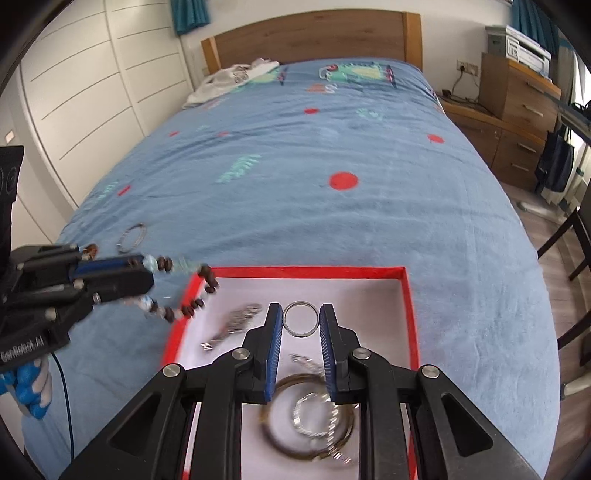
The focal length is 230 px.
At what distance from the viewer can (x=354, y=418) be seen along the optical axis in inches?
5.35

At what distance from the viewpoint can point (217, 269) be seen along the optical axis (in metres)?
0.217

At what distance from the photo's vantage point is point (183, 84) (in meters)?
1.361

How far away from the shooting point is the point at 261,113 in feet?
2.034

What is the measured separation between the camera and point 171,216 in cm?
33.5

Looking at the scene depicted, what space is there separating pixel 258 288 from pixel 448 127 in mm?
679

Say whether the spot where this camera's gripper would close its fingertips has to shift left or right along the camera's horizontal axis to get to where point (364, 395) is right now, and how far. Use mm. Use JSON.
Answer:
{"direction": "right", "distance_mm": 21}

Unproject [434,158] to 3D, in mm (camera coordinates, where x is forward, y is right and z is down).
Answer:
(356, 257, -178)

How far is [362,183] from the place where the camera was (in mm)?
320

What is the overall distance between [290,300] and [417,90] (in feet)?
3.596

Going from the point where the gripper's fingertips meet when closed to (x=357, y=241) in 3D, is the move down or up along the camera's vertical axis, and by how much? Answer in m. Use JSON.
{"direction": "up", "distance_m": 0.048}

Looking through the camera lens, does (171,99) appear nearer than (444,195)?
No

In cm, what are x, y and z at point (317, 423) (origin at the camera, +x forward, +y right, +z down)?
(14.3, 1.3, 13.6)

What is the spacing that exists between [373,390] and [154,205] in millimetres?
454

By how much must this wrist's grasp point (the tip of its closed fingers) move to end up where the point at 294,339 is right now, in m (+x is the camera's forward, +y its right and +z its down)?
(0.065, -0.007, 0.042)

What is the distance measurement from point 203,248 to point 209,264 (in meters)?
0.032

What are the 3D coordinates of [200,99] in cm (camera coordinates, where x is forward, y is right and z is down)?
(103.3, -59.5, -90.1)

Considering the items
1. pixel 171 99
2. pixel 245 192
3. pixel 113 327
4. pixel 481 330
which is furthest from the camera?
pixel 171 99

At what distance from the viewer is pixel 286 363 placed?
0.181m

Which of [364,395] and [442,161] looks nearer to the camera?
[364,395]

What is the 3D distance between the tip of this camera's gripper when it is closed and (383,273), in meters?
0.090

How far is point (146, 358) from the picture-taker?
18.6 cm

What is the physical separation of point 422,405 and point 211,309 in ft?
0.720

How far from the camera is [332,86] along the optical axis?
0.784 m

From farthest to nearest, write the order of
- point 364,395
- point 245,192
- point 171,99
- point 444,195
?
point 171,99
point 245,192
point 444,195
point 364,395

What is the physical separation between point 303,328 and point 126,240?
0.373m

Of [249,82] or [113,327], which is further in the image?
[249,82]
